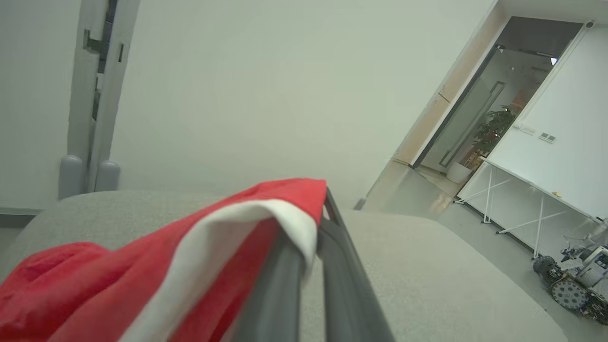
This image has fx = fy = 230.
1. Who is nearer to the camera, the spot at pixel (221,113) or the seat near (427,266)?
The seat near (427,266).
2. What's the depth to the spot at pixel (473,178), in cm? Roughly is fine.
303 centimeters, roughly.
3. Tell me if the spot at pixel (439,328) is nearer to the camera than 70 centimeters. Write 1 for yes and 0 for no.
1
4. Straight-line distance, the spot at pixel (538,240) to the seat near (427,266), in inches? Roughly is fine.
My estimate is 123 inches.
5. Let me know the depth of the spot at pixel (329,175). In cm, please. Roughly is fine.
89 centimeters, roughly.
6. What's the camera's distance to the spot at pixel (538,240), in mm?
The depth is 2489 millimeters.
